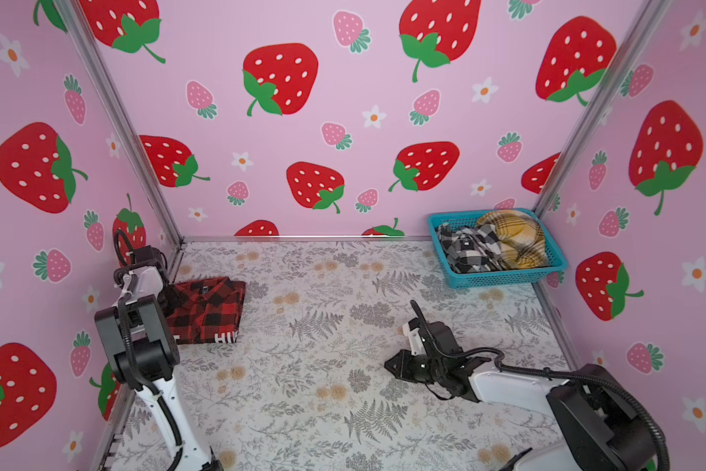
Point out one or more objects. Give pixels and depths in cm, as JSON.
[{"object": "black white plaid shirt", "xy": [467, 249], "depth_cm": 106.4}, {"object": "yellow plaid shirt", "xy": [521, 242], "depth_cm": 108.6}, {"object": "teal plastic basket", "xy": [486, 247], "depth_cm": 109.0}]
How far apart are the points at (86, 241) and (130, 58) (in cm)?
42.7
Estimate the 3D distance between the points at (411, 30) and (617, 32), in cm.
46.4
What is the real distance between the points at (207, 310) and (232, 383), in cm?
21.3
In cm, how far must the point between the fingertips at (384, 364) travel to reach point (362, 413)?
12.9
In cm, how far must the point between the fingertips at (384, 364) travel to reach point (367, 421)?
14.0
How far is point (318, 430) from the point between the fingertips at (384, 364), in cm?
22.2
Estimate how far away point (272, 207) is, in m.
1.179
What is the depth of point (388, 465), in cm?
79.9
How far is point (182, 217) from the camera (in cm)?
119.4
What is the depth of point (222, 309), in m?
1.011
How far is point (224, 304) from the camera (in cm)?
102.4
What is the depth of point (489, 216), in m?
1.160
